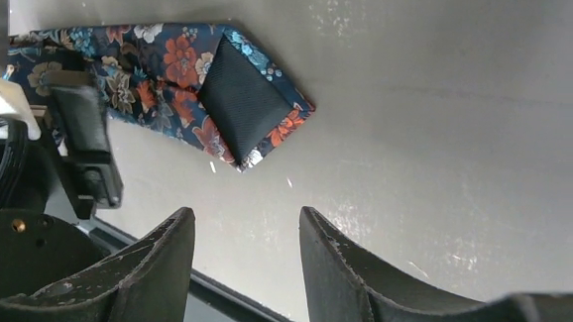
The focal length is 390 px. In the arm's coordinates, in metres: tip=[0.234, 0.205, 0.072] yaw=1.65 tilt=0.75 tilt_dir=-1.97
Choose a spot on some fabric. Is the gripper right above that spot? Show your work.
Fabric: pixel (151, 69)
Going straight down, the gripper lands at: (328, 152)
Error right in the picture ≈ -0.123 m
Error up in the picture ≈ 0.016 m
Picture right, in the arm's axes = (cos(yaw), sin(yaw)) = (cos(1.65), sin(1.65)) = (-0.079, 0.997)
Picture up, in the arm's axes = (-sin(yaw), cos(yaw)) = (-0.997, -0.079)
Move = error right × picture right + error up × picture up = -0.123 × (-0.079, 0.997) + 0.016 × (-0.997, -0.079) = (-0.006, -0.124) m
Goal = tip + move = (0.234, 0.205) + (-0.006, -0.124) = (0.228, 0.081) m
Distance to move = √((-0.006)² + (-0.124)²) = 0.124 m
Lined up (within 0.02 m)? 0.124 ≥ 0.02, so no
